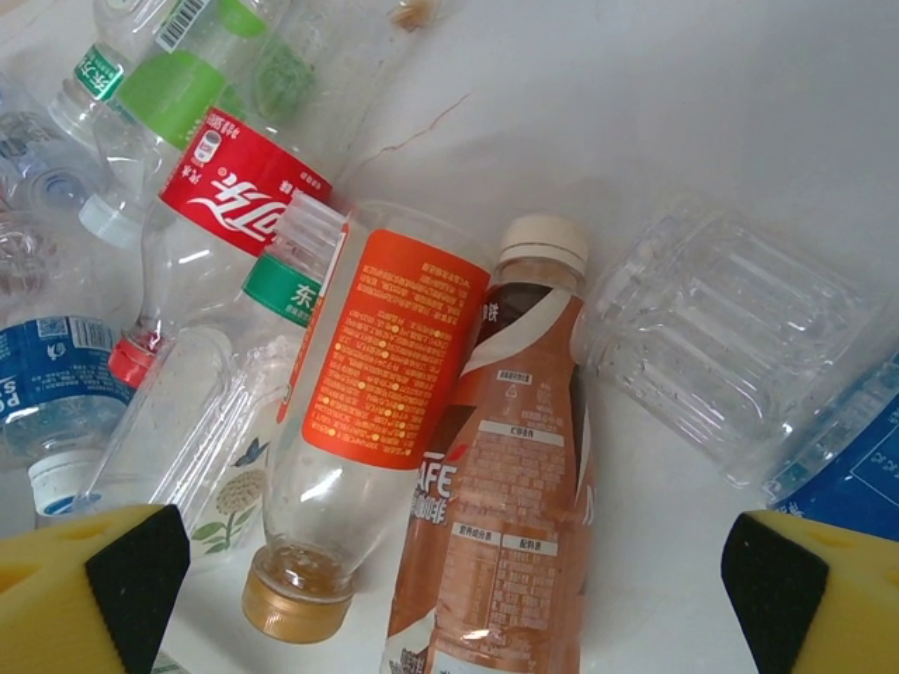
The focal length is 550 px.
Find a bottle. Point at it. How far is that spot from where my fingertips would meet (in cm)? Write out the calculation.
Where the fingertips would meet: at (454, 534), depth ≈ 9.4 cm
Bottle: at (375, 371), depth ≈ 18.2 cm
Ahead = object depth − fingertip depth = 18.2 − 9.4 = 8.8 cm
Right of the fingertips ≈ -2.5 cm
Down from the fingertips ≈ -2.2 cm
Straight-line distance = √(ahead² + right² + down²) = √(8.8² + (-2.5)² + (-2.2)²) = 9.4 cm
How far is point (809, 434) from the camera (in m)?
0.133
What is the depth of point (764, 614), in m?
0.083
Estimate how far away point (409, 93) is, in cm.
26.9
